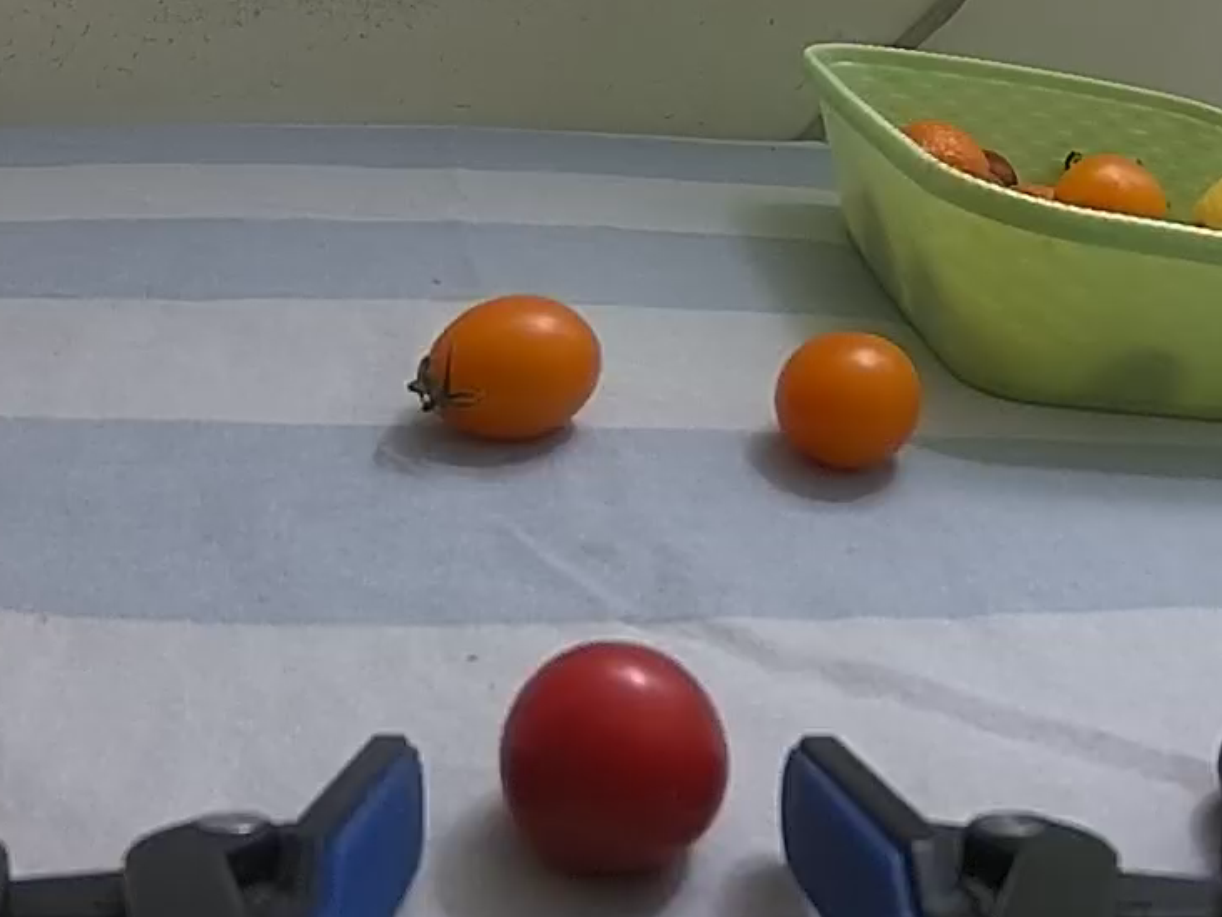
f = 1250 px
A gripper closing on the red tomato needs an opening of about 1 inch.
